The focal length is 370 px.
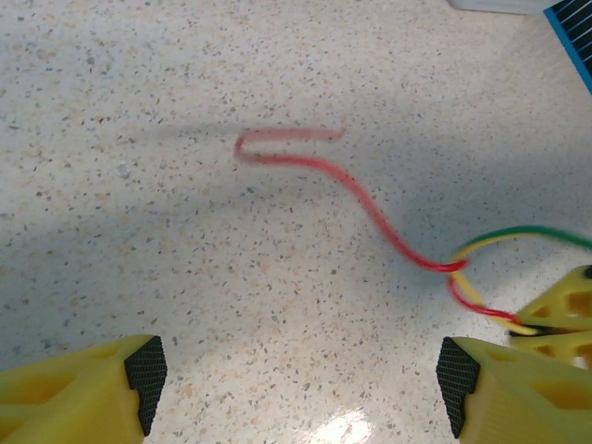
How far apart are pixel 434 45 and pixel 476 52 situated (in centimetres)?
7.2

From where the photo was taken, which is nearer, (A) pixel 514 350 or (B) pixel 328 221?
(A) pixel 514 350

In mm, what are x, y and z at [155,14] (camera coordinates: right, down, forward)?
(-92, -137, 238)

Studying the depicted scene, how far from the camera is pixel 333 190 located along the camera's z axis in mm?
256

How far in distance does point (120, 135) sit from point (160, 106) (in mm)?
32

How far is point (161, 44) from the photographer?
23.2 cm

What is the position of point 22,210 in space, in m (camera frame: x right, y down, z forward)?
(-0.129, -0.005, 0.169)

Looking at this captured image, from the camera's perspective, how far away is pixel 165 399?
17.0 centimetres

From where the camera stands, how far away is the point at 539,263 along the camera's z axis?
1.096ft

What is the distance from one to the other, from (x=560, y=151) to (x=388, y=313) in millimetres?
344

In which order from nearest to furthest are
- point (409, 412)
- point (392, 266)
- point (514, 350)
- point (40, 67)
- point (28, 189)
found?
point (514, 350) → point (28, 189) → point (40, 67) → point (409, 412) → point (392, 266)

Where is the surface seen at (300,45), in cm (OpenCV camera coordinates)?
(0.3, -14.0, 28.8)

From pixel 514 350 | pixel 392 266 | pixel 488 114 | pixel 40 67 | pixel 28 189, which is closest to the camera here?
pixel 514 350

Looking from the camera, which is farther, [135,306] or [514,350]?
[135,306]

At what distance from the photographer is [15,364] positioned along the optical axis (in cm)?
15.1

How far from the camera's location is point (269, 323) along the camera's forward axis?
204 millimetres

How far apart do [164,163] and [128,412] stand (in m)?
0.155

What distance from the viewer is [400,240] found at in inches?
10.55

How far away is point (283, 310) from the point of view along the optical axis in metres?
0.210

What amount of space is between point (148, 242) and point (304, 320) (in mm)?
98

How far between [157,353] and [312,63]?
257mm

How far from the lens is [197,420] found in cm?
17.3

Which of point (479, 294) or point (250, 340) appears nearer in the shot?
point (250, 340)
